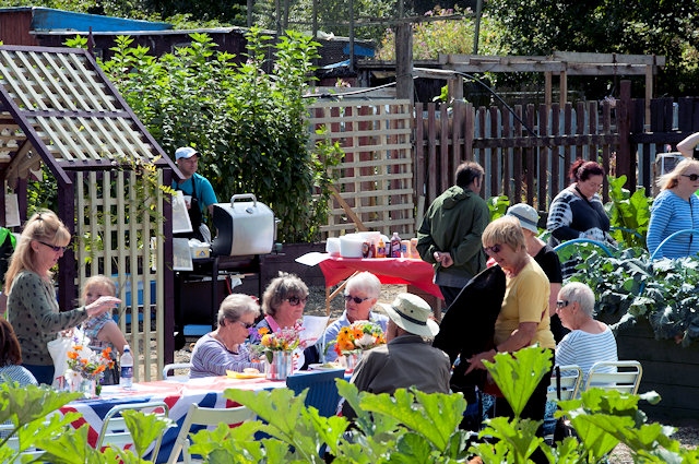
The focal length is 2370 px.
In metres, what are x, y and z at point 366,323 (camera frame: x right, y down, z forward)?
(0.08, 0.44, 11.38)

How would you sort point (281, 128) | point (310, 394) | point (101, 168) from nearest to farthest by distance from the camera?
1. point (310, 394)
2. point (101, 168)
3. point (281, 128)

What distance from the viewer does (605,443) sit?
2.59 m

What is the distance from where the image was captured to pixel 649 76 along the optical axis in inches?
1503

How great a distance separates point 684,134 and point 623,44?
2052 cm

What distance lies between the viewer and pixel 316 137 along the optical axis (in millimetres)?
25219

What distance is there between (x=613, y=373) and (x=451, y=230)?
16.3ft

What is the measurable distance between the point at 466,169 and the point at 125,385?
549 centimetres

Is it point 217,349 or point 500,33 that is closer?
point 217,349

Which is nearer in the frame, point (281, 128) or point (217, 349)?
point (217, 349)

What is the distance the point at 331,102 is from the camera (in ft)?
84.5

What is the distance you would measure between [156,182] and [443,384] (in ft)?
18.1

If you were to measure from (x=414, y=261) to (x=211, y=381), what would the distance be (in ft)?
21.8

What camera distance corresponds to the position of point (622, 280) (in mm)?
14375

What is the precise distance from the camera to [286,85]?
24141 millimetres

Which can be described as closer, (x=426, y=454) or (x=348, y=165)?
(x=426, y=454)

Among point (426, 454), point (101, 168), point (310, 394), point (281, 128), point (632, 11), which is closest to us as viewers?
point (426, 454)

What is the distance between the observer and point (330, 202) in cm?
2592

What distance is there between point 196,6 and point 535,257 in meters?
46.6

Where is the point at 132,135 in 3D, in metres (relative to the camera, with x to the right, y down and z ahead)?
(-1.35, -0.60, 14.76)

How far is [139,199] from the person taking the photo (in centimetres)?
1445

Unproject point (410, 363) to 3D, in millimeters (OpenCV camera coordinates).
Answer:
(233, 504, 9102)

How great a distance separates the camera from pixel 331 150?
2506 cm
